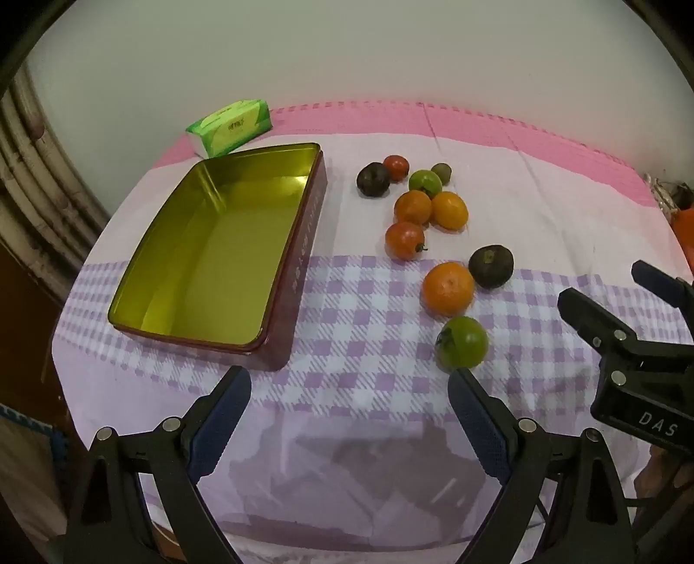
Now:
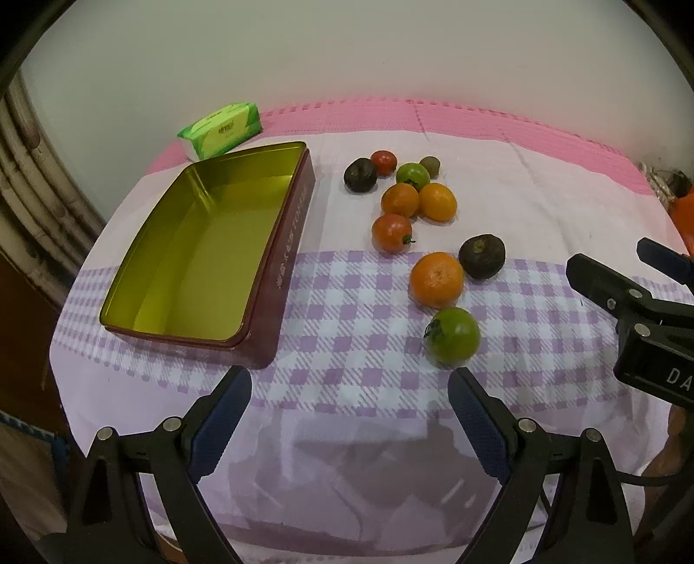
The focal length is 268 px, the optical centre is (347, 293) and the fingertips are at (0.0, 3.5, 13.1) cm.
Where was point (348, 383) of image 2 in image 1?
[362, 387]
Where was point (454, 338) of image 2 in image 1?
[464, 347]
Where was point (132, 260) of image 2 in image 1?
[141, 257]
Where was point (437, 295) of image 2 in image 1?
[449, 304]
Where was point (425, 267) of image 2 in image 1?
[438, 276]
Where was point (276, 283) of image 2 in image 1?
[292, 287]
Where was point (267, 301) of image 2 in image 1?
[283, 305]
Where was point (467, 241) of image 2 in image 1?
[477, 250]
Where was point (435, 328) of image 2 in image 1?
[446, 336]
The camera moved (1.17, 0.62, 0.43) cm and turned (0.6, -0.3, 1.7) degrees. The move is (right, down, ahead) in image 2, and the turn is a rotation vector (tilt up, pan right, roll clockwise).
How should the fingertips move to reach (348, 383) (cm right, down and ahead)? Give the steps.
In image 1: (362, 387)
Lens distortion: small
Corrected for the turn = (362, 387) rotated by (-0.6, 0.3, -1.7) degrees = (366, 390)
Disparity in x = 366 − 348 = 18 px
Pixels from centre = 366 − 347 = 19 px
Depth = (focal length × move right − pixels from centre × move ahead) / disparity = (268 × 1.17 − 19 × 0.43) / 18 = (313.56 − 8.17) / 18 = 305.39 / 18 = 17.0 cm
Right of the camera ≈ 0.0 cm
Down from the camera ≈ 6.0 cm
Offset = (right, down, depth) − fingertips = (0.0, 6.0, 17.0) − (0.0, 3.5, 13.1) = (0.0, 2.5, 3.9) cm
Would closing now pinch that exact spot? no
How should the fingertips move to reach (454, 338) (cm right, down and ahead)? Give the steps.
In image 1: (464, 347)
Lens distortion: too large to triangulate
Estimated depth ≈ 15.0 cm
Right of the camera ≈ 6.4 cm
Down from the camera ≈ 2.7 cm
Offset = (right, down, depth) − fingertips = (6.4, 2.7, 15.0) − (0.0, 3.5, 13.1) = (6.4, -0.8, 1.9) cm
Would closing now pinch that exact spot? no
